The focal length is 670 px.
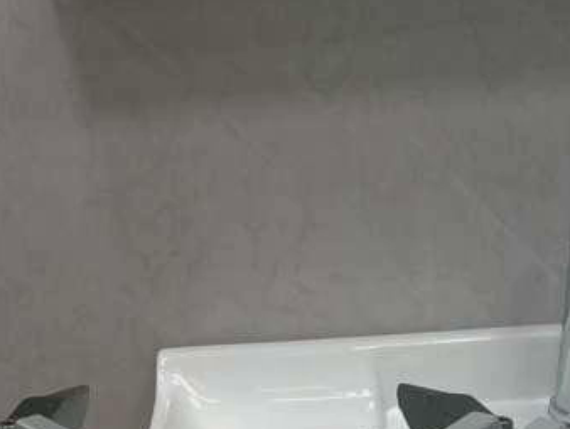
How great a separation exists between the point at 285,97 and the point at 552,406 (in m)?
0.381

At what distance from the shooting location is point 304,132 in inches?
25.11

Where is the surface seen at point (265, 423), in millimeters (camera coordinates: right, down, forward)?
(-19, 196, 618)

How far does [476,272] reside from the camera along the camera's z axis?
2.220 feet

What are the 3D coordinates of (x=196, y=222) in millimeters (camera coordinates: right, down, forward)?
(-87, 8, 644)

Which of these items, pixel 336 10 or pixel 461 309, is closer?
pixel 336 10

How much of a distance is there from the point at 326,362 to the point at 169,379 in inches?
6.02

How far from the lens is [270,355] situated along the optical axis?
0.650m

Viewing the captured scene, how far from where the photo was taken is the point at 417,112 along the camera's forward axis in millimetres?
644

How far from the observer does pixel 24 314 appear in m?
0.645

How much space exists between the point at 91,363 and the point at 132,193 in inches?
7.19

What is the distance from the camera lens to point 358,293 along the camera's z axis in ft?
2.197

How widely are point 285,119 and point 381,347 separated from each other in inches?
9.40

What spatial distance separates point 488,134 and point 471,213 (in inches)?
3.01

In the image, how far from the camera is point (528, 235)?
0.675 m

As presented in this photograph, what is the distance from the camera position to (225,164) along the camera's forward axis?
2.089 ft

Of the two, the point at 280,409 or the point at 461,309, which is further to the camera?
the point at 461,309

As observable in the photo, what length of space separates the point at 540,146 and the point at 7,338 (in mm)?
556

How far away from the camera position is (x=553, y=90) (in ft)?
2.139

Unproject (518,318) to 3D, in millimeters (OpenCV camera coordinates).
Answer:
(231, 104, 688)
